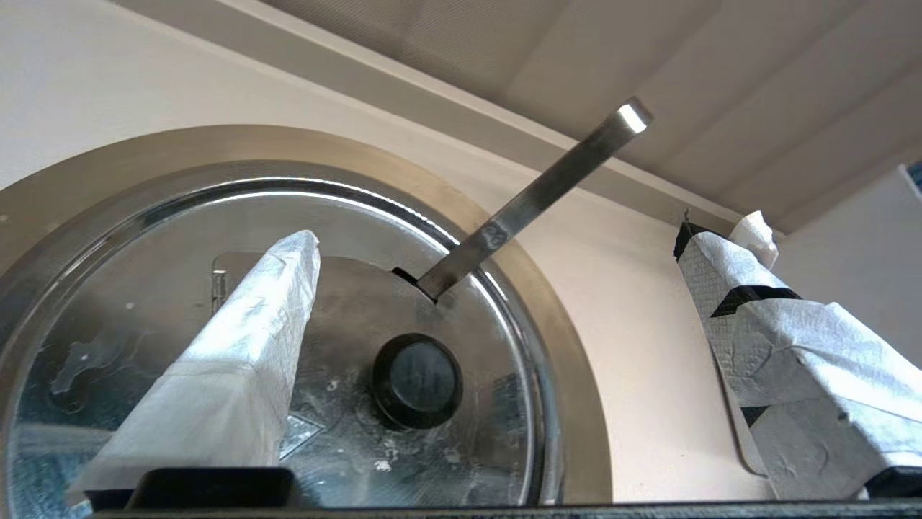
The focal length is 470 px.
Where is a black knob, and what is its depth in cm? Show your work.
Location: (418, 380)
Edges: (415, 333), (417, 429)
Size in pixels = sqrt((417 - 415)**2 + (429 - 333)**2) = 96 px
True size ~ 4.2 cm
Distance = focal length * true size / size in pixels = 470 * 4.2 / 96 = 20.6 cm
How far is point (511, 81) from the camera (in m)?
0.32
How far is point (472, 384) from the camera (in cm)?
23.9
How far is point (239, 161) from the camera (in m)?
0.23
